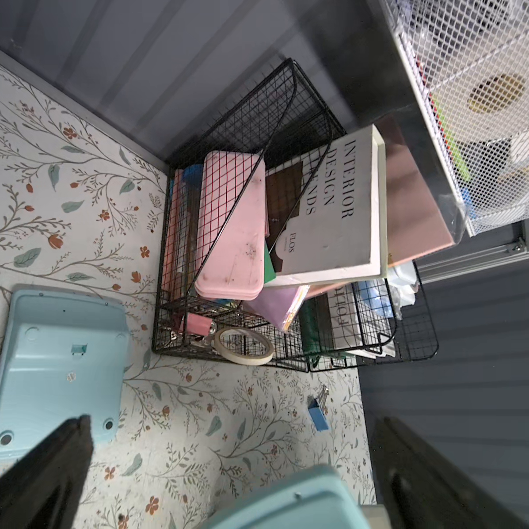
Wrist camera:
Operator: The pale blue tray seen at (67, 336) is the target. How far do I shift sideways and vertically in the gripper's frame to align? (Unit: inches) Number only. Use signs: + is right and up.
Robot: (-6.3, -4.2)
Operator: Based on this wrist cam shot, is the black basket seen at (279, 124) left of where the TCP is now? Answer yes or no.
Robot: No
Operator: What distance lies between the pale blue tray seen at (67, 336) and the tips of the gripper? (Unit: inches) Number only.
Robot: 10.1
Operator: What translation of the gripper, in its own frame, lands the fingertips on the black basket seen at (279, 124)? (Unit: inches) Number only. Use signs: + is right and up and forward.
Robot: (3.1, 2.4, 16.9)
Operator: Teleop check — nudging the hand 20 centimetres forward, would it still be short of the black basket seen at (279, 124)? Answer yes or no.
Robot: Yes
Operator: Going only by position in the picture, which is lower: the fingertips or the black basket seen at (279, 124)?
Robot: The fingertips
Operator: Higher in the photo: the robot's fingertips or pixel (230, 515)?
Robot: The robot's fingertips
